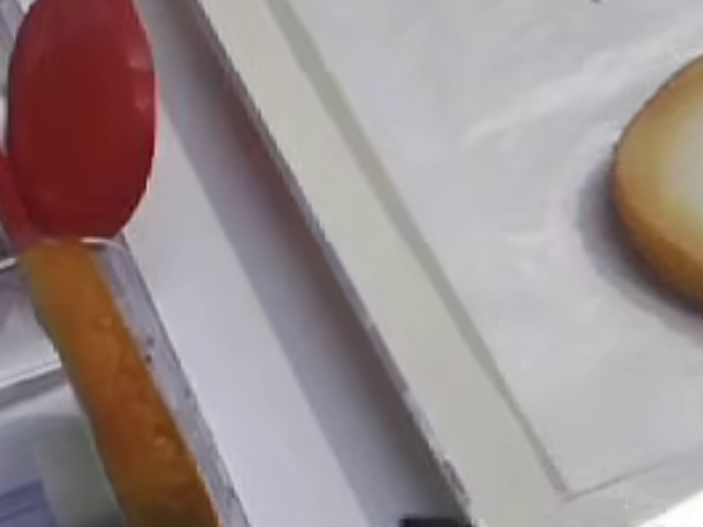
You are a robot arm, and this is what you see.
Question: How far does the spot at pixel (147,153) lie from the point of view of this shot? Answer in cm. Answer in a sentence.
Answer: The spot at pixel (147,153) is at a depth of 36.4 centimeters.

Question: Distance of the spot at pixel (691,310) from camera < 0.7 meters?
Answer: Yes.

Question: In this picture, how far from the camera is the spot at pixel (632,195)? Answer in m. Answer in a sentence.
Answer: The camera sees the spot at pixel (632,195) at a depth of 0.403 meters.

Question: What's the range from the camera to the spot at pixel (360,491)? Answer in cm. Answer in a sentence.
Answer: From the viewpoint of this photo, the spot at pixel (360,491) is 37.1 centimeters away.

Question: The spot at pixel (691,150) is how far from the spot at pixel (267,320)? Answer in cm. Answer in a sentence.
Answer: In the real scene, the spot at pixel (267,320) and the spot at pixel (691,150) are separated by 13.5 centimeters, point to point.

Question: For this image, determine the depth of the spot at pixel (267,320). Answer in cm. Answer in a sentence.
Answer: Relative to the camera, the spot at pixel (267,320) sits at a depth of 39.9 centimeters.

